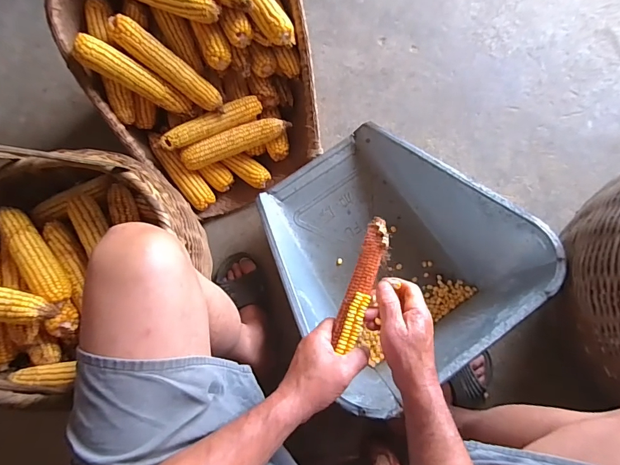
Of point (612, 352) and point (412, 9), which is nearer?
point (612, 352)

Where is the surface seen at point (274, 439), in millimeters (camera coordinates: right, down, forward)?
(-36, 209, 395)

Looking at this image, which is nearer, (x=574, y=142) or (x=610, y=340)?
(x=610, y=340)

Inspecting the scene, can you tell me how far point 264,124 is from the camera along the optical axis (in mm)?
791

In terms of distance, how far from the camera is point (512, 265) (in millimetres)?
700

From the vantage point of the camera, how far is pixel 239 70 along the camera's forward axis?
775 millimetres

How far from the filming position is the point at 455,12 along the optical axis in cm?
97.6

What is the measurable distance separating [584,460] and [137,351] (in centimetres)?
43.9

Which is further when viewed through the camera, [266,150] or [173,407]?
[266,150]

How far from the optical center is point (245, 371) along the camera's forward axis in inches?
20.56

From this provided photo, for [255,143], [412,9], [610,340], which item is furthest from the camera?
[412,9]

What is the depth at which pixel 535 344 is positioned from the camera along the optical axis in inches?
30.71

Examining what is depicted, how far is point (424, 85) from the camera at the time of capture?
934mm

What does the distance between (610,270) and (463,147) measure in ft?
1.52

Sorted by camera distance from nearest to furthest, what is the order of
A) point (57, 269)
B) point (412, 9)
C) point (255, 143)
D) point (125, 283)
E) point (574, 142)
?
point (125, 283) → point (57, 269) → point (255, 143) → point (574, 142) → point (412, 9)

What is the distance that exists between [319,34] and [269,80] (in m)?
0.25

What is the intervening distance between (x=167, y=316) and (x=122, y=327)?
41 mm

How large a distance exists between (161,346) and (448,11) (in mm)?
1020

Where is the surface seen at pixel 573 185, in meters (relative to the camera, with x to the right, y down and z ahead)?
(0.591, -0.106, 0.867)

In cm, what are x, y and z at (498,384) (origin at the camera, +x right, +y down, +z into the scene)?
(39.8, 32.1, 81.9)

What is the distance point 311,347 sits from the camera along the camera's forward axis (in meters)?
0.45

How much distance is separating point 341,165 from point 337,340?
17.39 inches

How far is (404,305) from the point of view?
0.47 m
